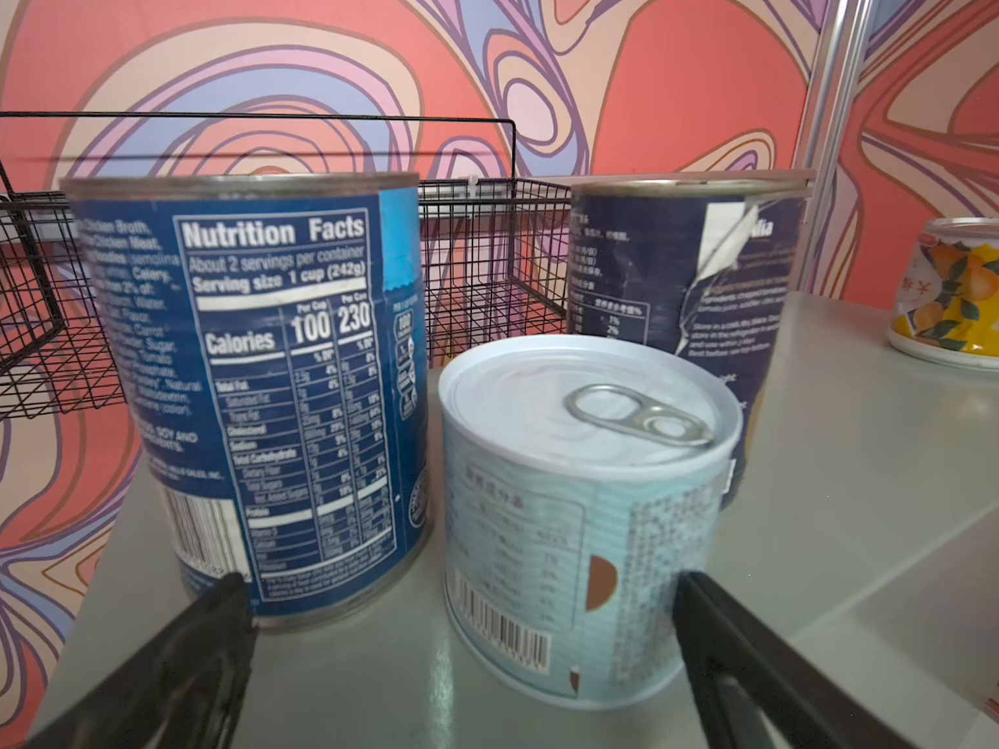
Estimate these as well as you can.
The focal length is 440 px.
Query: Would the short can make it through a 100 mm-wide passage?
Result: yes
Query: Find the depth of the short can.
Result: 91 mm
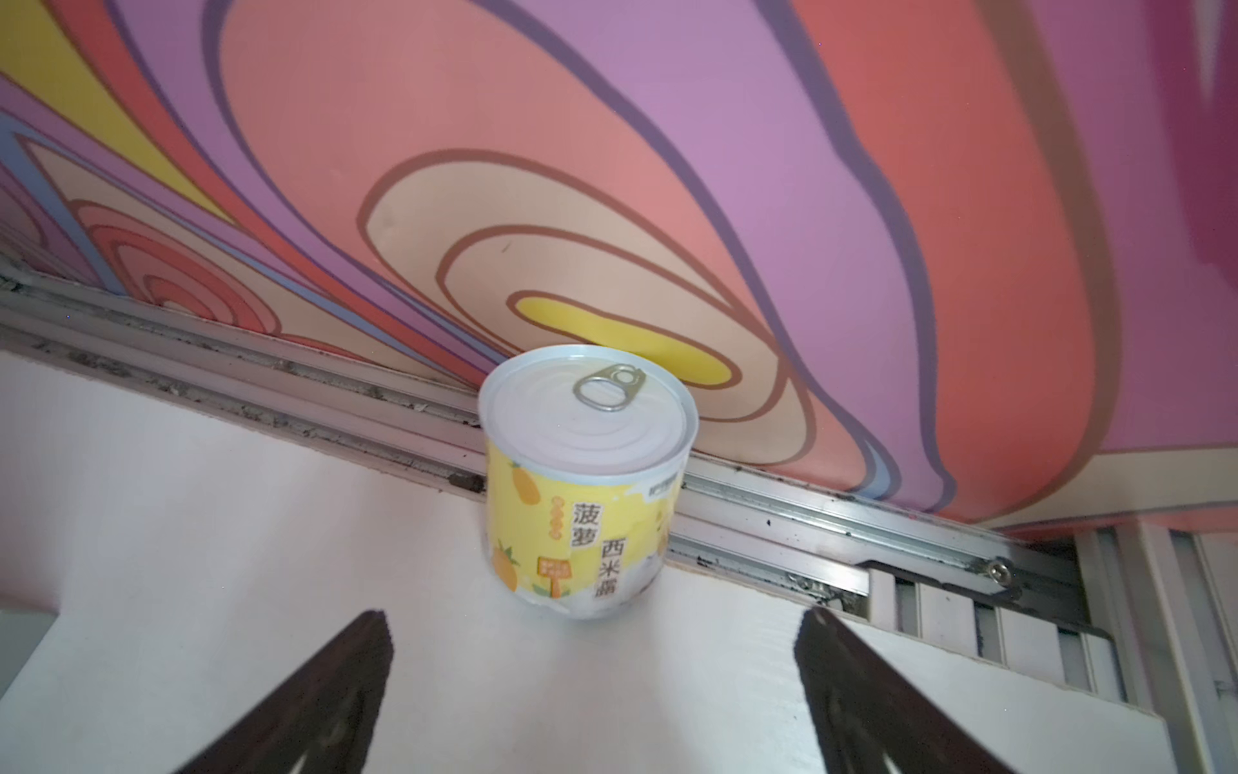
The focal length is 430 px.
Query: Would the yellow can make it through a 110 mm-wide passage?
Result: yes
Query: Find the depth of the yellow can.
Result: 129 mm
